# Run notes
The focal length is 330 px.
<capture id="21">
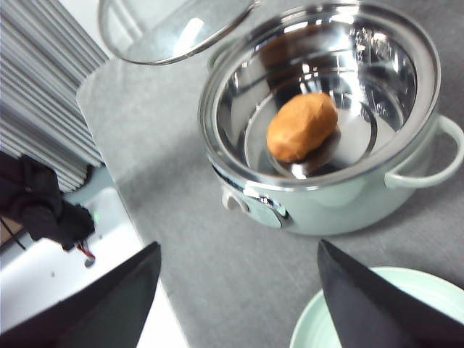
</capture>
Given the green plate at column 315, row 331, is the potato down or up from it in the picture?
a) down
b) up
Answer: b) up
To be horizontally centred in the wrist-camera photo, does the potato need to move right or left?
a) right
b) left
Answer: b) left
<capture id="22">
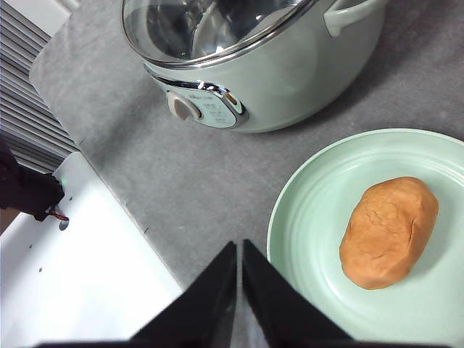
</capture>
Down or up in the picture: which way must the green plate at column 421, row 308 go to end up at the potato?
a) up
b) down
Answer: a) up
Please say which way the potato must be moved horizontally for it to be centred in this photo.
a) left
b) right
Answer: a) left
